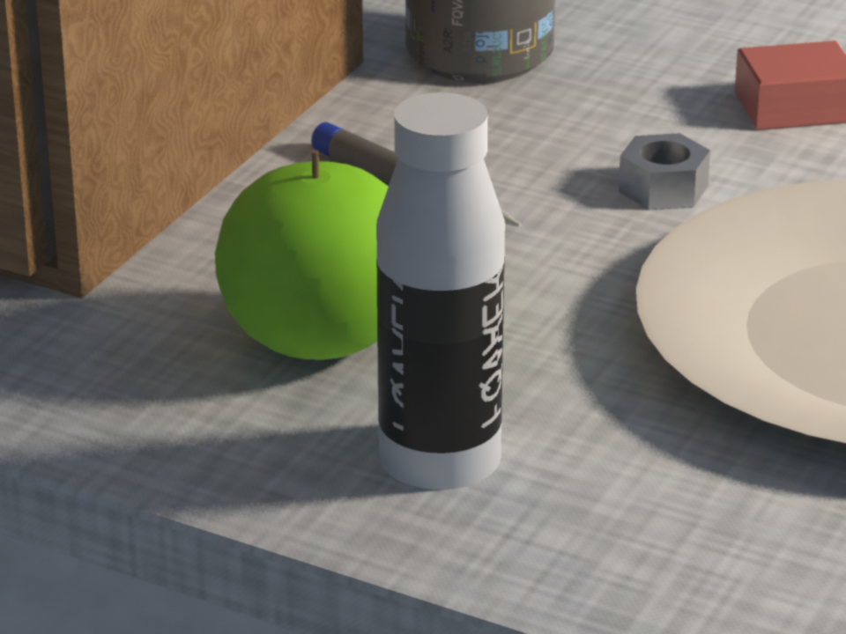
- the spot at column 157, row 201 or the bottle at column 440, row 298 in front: the bottle at column 440, row 298
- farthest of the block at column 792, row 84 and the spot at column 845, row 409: the block at column 792, row 84
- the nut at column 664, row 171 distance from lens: 43 in
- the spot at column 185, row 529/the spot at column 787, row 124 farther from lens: the spot at column 787, row 124
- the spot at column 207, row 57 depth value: 42 in
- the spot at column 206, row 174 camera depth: 43 in
